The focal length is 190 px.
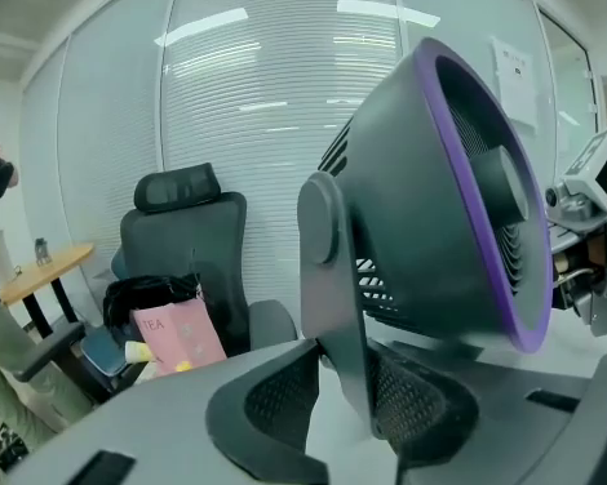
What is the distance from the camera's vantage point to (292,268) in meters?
0.908

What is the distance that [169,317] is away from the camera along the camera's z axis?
14.83 inches

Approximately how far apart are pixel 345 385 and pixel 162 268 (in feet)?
2.643

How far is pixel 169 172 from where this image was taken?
734 mm

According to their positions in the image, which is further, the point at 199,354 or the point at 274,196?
the point at 274,196

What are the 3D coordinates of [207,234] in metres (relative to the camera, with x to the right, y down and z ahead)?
(-0.358, -0.032, 0.710)

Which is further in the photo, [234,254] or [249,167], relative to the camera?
[249,167]

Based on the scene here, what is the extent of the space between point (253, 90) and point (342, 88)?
0.360 meters

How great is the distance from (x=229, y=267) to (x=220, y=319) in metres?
0.186

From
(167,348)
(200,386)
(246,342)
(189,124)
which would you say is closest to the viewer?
(200,386)

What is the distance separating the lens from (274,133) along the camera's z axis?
74.2 cm

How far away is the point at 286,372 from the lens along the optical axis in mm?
78

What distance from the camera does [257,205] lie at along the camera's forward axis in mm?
835

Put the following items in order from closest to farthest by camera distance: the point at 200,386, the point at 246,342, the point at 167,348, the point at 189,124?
the point at 200,386 < the point at 167,348 < the point at 246,342 < the point at 189,124

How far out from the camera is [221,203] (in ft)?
2.449

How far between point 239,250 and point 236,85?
0.682 m

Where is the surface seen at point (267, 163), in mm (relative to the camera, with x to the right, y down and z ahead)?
(-151, -324, 779)

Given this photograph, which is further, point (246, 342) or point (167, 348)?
point (246, 342)

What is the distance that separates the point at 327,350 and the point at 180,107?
3.564 ft

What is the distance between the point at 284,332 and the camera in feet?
1.088

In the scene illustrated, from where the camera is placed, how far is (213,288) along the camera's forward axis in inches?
26.46

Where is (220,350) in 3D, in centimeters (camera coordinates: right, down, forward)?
(-23.1, 28.3, 47.5)
